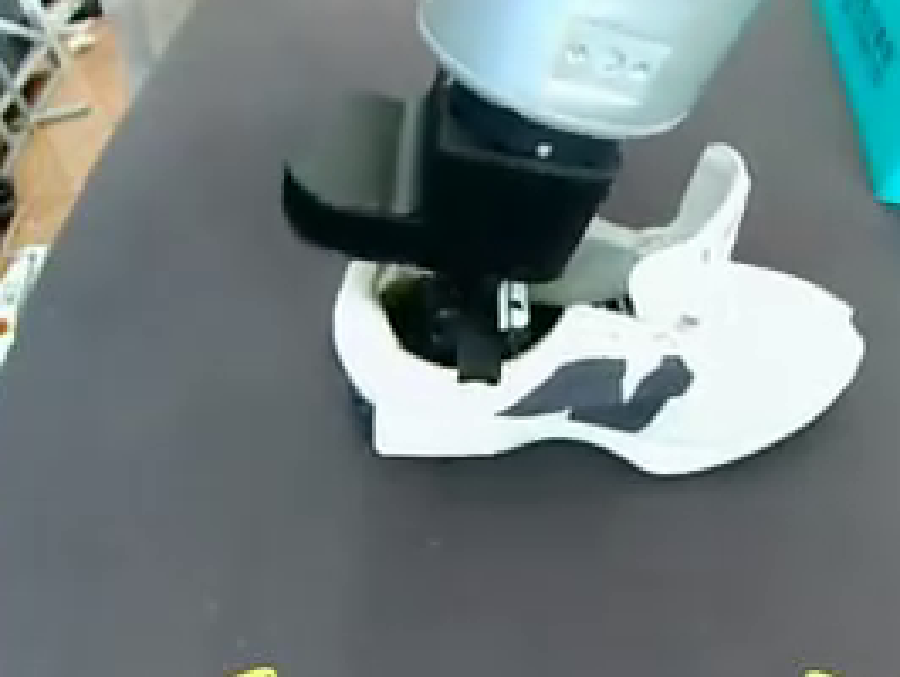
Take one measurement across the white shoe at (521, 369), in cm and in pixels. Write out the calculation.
Actual size ≈ 24.6 cm
Opposite edges: (372, 418), (797, 280)
Apparent size = √((797 - 372)² + (418 - 280)²) = 447 px
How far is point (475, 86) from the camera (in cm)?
18.8
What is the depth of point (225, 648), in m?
0.348
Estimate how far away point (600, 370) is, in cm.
33.4
